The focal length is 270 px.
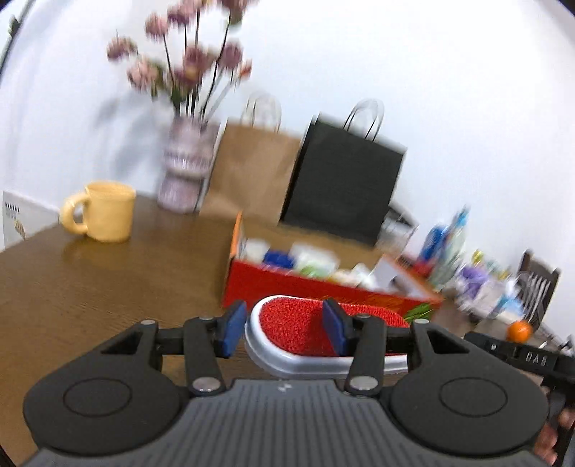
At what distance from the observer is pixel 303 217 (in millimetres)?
666

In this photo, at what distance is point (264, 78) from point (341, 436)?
30.91 inches

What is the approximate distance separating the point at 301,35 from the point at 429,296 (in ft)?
2.455

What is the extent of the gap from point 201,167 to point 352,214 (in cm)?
39.7

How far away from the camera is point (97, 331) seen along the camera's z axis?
20.2 centimetres

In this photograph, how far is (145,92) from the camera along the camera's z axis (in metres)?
0.635

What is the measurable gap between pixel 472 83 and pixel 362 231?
0.716m

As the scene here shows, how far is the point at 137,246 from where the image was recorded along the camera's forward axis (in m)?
0.395

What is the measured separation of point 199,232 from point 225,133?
0.293 meters

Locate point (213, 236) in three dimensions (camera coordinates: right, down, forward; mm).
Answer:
(-152, -6, 551)

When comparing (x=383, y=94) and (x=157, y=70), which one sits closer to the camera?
(x=157, y=70)

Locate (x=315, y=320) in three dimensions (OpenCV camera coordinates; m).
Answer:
(0.016, 0.046, 0.146)

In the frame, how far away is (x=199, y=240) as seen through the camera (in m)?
0.508

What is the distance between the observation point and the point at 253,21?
1.937 feet

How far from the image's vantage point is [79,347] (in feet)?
0.568

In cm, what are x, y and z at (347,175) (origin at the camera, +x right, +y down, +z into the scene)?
(15.3, -15.9, 64.4)

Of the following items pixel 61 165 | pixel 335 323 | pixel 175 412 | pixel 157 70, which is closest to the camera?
pixel 175 412

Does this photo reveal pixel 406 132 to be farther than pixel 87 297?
Yes

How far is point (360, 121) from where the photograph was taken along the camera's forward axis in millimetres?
705

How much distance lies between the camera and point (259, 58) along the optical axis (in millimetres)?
632

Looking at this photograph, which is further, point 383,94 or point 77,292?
point 383,94

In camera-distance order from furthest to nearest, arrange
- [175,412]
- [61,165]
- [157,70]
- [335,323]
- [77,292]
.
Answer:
[61,165] → [157,70] → [77,292] → [335,323] → [175,412]

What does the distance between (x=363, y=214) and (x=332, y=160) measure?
158 mm
